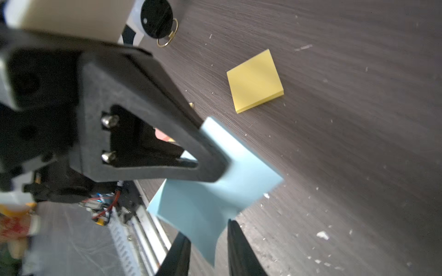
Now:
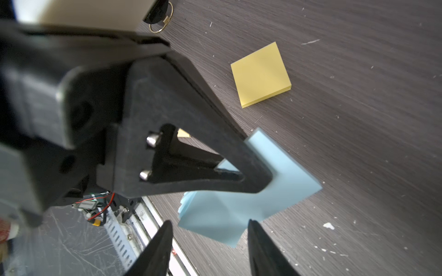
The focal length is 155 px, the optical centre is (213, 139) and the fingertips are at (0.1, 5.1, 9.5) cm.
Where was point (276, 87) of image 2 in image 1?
[269, 92]
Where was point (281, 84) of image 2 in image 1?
[274, 89]
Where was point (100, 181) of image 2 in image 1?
[72, 163]
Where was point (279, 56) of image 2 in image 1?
[272, 63]
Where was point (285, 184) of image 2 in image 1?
[243, 174]
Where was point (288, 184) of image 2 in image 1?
[246, 174]
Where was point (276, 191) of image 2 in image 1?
[236, 181]
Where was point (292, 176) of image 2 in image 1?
[248, 165]
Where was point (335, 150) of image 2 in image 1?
[329, 154]
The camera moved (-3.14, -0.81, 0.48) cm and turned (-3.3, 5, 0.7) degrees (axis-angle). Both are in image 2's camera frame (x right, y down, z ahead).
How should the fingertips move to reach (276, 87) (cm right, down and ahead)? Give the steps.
Match in image 1: (269, 92)
Lens distortion: small
Corrected for the turn = (269, 92) rotated by (3.3, -5, -0.7) degrees = (254, 83)
Shift in x = 254 - 276 = -22 px
Pixels from centre = 254 - 213 = 41 px
Depth = (focal length × move right - pixels from centre × move ahead) / shift = (155 × (-3.14) - 41 × 0.48) / (-22) = (-486.7 - 19.68) / (-22) = -506.38 / (-22) = 23.0 cm
Right of the camera ≈ 9.4 cm
Down from the camera ≈ -7.2 cm
Offset = (right, down, depth) - fingertips = (9.4, -7.2, 23.0) - (0.1, 5.1, 9.5) = (9.3, -12.3, 13.5) cm
Would closing now pinch that exact spot? no
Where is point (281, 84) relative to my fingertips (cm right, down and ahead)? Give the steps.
Match in image 1: (274, 89)
Lens distortion: small
Corrected for the turn = (274, 89) rotated by (3.3, -5, -0.7) degrees = (259, 80)
Shift in x = 259 - 281 = -22 px
Pixels from centre = 259 - 213 = 46 px
Depth = (focal length × move right - pixels from centre × move ahead) / shift = (155 × (-3.14) - 46 × 0.48) / (-22) = (-486.7 - 22.08) / (-22) = -508.78 / (-22) = 23.1 cm
Right of the camera ≈ 10.3 cm
Down from the camera ≈ -7.7 cm
Offset = (right, down, depth) - fingertips = (10.3, -7.7, 23.1) - (0.1, 5.1, 9.5) = (10.2, -12.8, 13.6) cm
Would closing now pinch that exact spot? no
